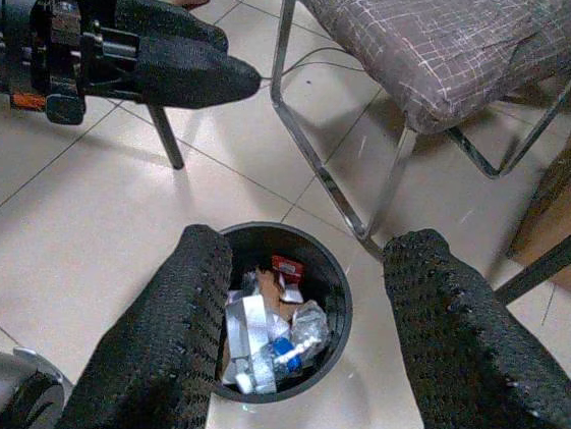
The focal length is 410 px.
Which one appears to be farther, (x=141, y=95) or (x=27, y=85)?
(x=141, y=95)

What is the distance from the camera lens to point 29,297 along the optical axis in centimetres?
81.8

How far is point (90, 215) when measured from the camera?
90.5 cm

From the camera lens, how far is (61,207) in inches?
36.01

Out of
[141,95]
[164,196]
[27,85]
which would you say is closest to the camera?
[27,85]

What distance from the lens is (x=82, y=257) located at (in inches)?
33.83

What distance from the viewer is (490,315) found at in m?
0.067

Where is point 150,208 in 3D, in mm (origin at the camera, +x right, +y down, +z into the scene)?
(-302, -14, 914)

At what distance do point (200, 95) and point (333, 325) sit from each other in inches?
19.36

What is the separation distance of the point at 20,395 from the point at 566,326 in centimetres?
89.8

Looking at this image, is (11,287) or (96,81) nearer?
(96,81)

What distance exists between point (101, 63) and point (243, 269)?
57.7 cm

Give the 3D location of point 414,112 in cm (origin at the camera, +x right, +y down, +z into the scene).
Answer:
(16.9, -13.3, 54.1)

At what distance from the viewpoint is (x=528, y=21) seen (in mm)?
578

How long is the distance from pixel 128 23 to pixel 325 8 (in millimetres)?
554

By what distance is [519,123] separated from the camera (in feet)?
3.408

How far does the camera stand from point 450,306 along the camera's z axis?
71 millimetres

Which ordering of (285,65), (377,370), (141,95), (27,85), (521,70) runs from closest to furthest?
1. (27,85)
2. (141,95)
3. (521,70)
4. (377,370)
5. (285,65)

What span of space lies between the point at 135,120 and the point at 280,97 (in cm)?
37.0

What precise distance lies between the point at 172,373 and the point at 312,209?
33.90 inches

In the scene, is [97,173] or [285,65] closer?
[97,173]

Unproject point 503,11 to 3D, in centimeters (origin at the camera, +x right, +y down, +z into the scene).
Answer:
(31.2, -29.0, 59.0)

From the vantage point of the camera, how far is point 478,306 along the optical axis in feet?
0.227
